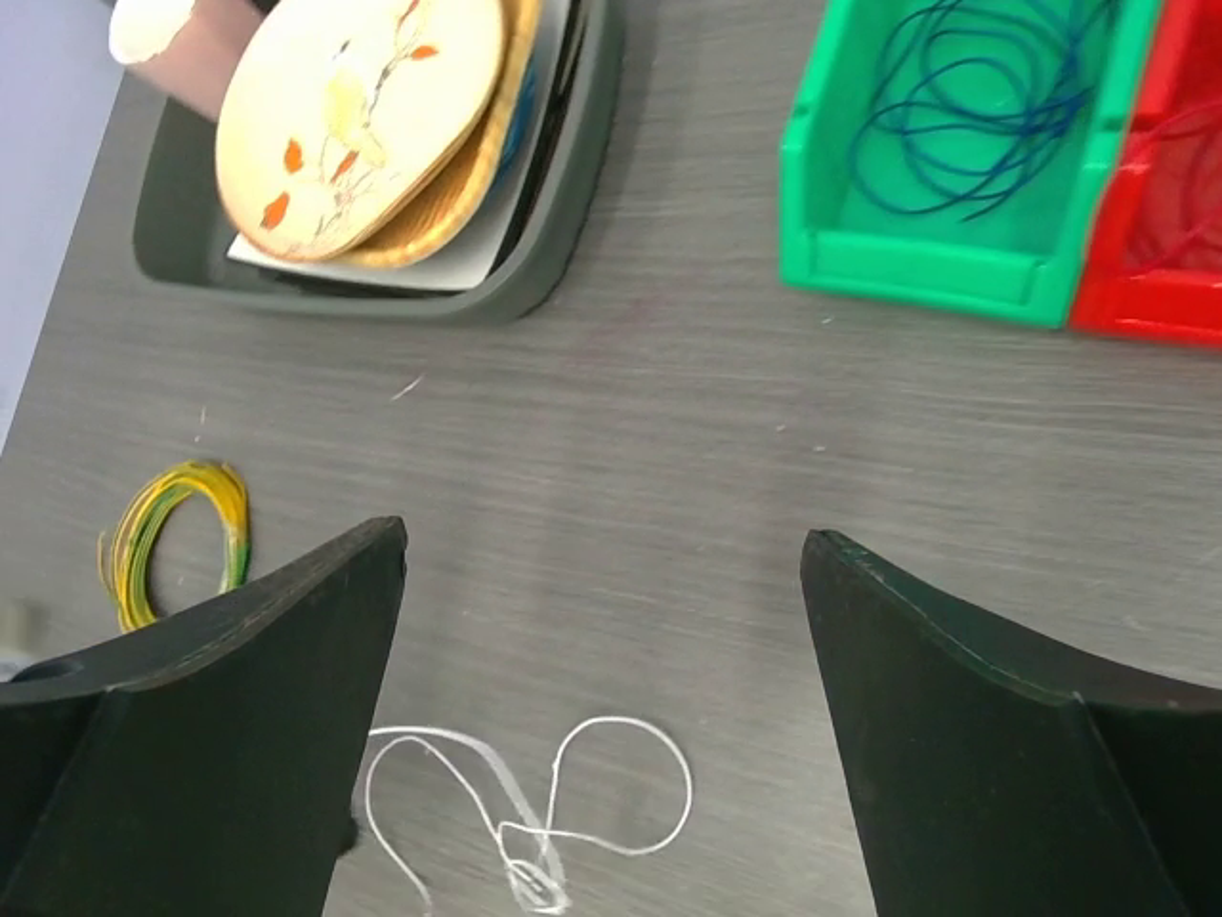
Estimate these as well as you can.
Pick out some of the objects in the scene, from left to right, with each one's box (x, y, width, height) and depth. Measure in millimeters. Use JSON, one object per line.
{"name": "yellow green wire coil", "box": [97, 462, 153, 170], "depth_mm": 521}
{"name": "gray plastic bin", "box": [134, 0, 490, 325], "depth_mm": 542}
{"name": "oval wooden box", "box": [216, 0, 290, 260], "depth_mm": 434}
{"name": "white string", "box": [363, 716, 332, 201], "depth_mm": 367}
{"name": "green plastic bin", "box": [779, 0, 382, 327], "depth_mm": 292}
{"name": "blue cord", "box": [850, 0, 269, 222], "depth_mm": 343}
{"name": "red plastic bin", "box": [1069, 0, 153, 348], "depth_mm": 306}
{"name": "red cord", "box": [1123, 99, 99, 176], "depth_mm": 310}

